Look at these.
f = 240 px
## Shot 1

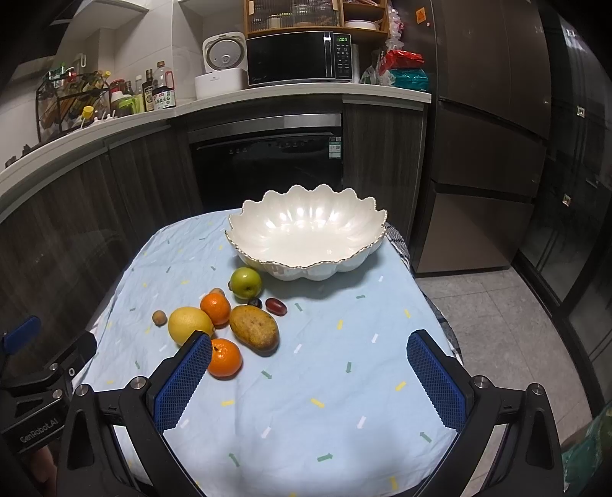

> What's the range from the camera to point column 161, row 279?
Roughly 38.5 centimeters.
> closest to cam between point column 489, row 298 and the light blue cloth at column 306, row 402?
The light blue cloth at column 306, row 402, it seems.
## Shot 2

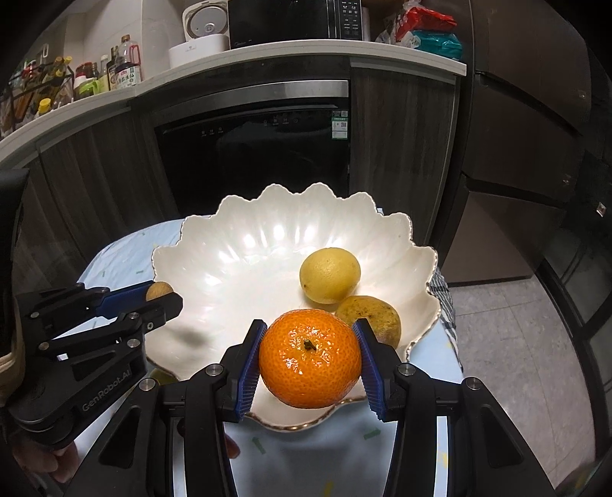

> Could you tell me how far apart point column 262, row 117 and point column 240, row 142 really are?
Around 9.9 centimeters, point to point.
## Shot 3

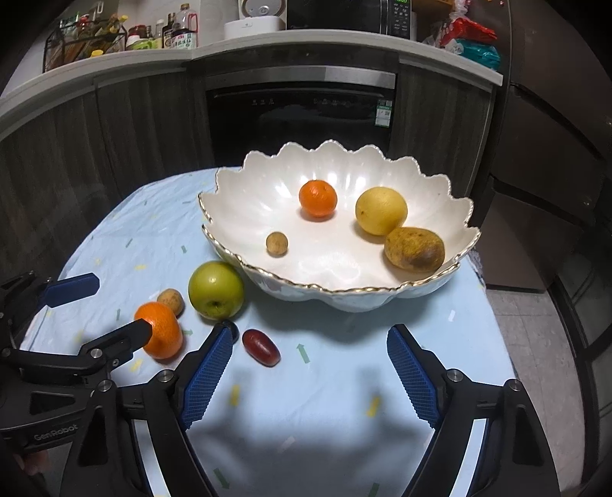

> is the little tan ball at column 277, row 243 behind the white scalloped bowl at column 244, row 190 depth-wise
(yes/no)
No
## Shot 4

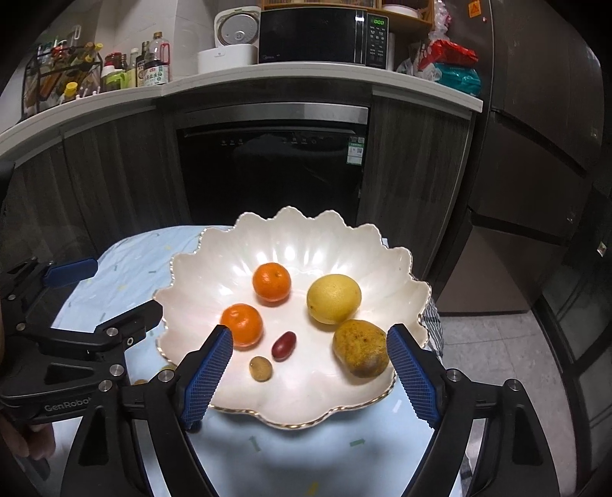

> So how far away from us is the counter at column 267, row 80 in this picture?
The depth is 49.0 centimeters.
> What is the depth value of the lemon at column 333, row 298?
23.1 centimeters, roughly.
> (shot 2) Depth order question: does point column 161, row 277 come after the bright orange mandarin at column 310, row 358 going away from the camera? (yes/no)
Yes
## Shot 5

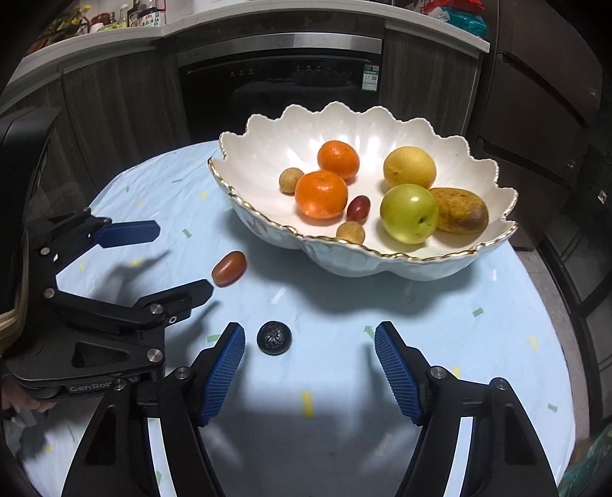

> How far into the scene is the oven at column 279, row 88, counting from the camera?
53.5 centimeters from the camera.
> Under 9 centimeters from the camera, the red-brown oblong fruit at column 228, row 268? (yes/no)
No
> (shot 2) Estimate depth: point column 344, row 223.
I'd estimate 29.7 centimeters.
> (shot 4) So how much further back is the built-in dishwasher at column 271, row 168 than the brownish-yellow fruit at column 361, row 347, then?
The built-in dishwasher at column 271, row 168 sits 47.8 centimeters further back.
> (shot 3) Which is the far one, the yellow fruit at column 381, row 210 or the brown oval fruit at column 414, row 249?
The yellow fruit, it's more distant.
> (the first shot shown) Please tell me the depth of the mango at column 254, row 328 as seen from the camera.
About 26.8 centimeters.
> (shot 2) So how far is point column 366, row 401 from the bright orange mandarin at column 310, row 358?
I get 12.5 centimeters.
